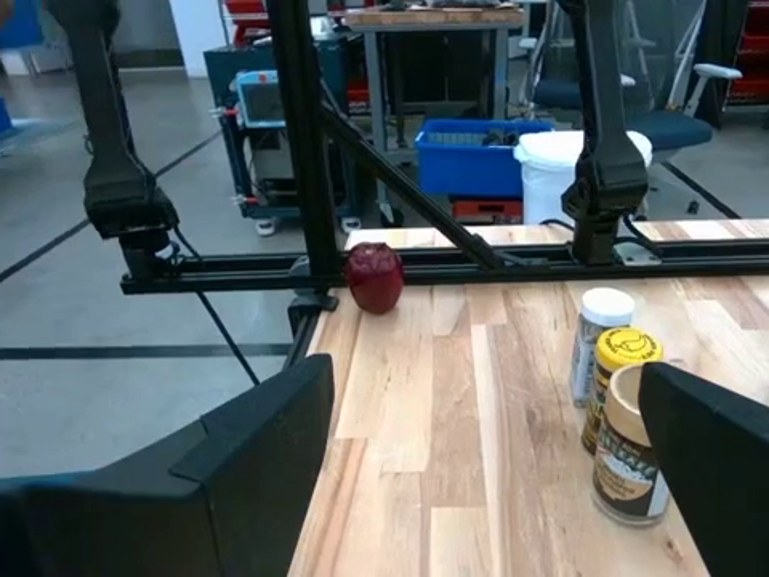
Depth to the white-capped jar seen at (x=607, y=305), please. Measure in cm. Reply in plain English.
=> I'd say 45.1 centimeters.
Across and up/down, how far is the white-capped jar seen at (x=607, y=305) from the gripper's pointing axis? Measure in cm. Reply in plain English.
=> It's 13.2 centimeters right and 11.3 centimeters down.
